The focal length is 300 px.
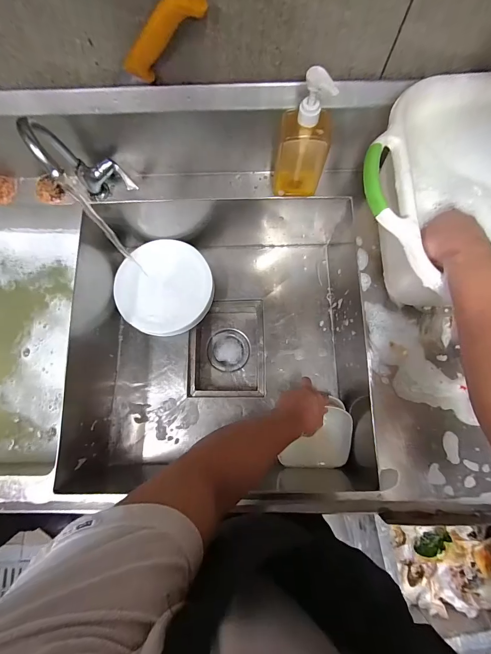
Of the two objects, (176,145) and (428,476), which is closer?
(428,476)

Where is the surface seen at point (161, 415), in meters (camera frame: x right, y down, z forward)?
(-0.196, 0.206, 0.712)

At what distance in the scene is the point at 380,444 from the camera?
1.683ft

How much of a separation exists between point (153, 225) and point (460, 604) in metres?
1.169

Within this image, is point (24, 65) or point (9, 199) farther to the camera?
point (9, 199)

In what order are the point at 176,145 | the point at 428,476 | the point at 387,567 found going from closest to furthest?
the point at 428,476
the point at 176,145
the point at 387,567

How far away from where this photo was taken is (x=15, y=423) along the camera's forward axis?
0.627m

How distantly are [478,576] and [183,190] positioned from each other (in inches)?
43.73

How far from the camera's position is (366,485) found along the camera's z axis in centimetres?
59.6

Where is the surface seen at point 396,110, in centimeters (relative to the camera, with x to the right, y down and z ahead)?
(21.6, -31.0, 43.4)

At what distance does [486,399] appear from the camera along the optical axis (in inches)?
10.95

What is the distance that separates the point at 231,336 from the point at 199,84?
545 millimetres

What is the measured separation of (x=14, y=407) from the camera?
25.14 inches

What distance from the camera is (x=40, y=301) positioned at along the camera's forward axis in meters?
0.682

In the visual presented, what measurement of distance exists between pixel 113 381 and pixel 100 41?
0.616 meters

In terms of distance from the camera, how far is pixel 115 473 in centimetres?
69.9

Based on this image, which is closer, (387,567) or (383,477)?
(383,477)

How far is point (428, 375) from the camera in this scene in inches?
21.10

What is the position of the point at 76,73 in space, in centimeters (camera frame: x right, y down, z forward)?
(-25.5, -38.2, 45.8)

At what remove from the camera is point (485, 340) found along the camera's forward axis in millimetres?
298

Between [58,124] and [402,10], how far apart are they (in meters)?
0.537

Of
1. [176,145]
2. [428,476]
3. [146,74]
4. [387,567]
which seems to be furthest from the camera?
[387,567]

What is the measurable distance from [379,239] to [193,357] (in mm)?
485
